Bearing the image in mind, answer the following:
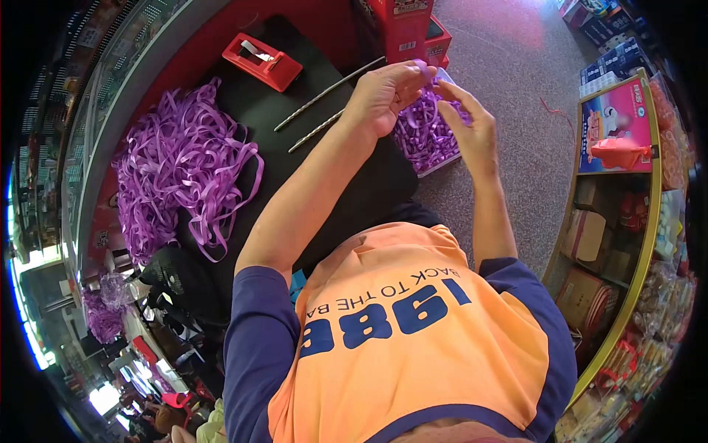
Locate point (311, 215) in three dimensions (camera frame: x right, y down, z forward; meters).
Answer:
(-0.055, -0.005, 0.266)

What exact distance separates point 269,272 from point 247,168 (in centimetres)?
24.0

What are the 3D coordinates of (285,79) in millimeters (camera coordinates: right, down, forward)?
(-120, -232, 312)

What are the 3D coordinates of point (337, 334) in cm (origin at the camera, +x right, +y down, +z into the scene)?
(-2.1, 11.8, 21.3)

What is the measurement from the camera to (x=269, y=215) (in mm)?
256

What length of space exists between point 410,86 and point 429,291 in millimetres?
264

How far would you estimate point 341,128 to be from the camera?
0.234 meters

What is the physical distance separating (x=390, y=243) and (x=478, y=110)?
0.268 metres

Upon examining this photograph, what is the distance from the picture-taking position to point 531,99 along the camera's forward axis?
0.953m

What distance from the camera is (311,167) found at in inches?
9.73

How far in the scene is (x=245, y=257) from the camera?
26.5 centimetres

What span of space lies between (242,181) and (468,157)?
39.8 centimetres

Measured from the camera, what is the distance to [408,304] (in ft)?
0.782

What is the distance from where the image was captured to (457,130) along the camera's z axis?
25.1 centimetres

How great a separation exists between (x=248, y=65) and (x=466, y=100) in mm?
348

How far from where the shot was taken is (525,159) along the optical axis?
39.17 inches

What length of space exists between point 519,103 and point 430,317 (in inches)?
55.34

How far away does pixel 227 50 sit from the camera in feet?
0.927
